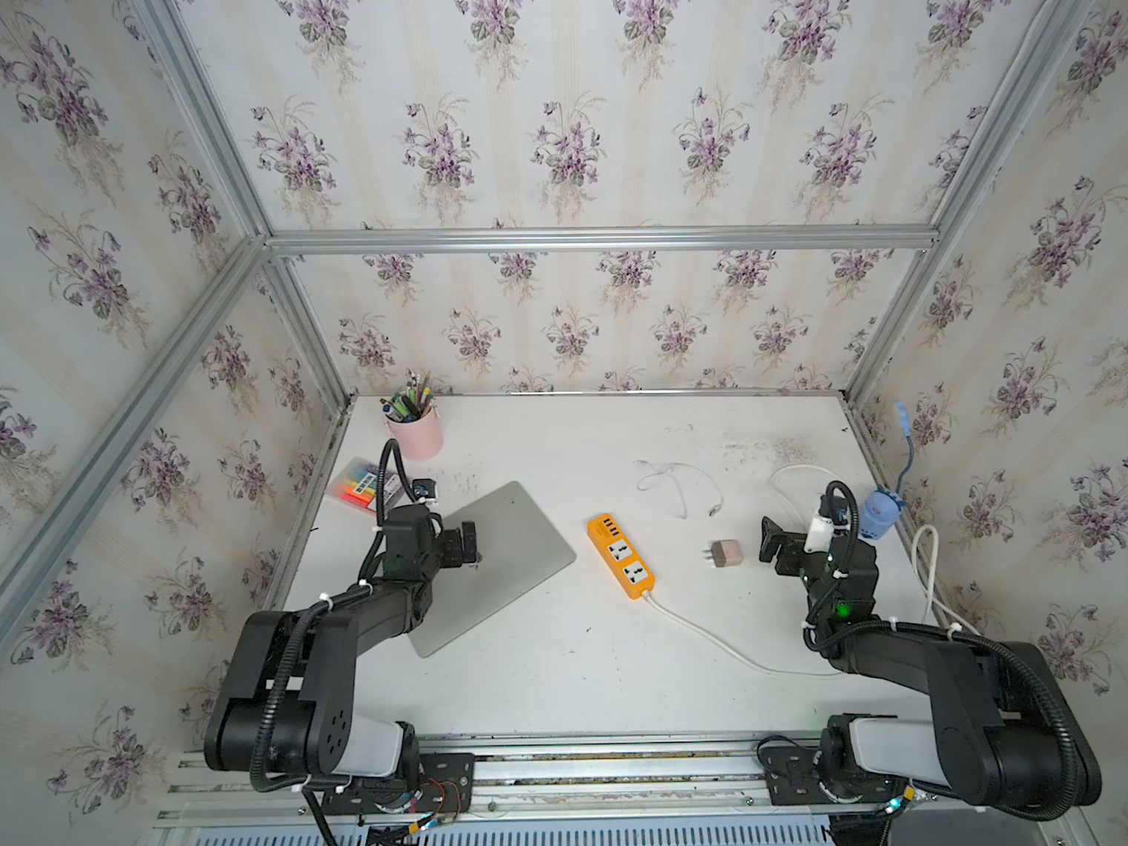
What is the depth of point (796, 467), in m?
1.093
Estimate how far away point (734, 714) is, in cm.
81.2
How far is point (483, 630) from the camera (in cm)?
88.1
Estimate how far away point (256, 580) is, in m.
0.947
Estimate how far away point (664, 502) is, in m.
1.041
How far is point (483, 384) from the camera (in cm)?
122.5
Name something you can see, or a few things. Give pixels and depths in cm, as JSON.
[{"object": "pens in cup", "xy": [416, 400], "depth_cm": 104.9}]
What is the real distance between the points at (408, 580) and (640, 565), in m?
0.389
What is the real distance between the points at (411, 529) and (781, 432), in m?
0.797
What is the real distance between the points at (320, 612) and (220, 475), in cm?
50.4
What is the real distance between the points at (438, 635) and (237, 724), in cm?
44.8
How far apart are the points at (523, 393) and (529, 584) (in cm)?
48.2
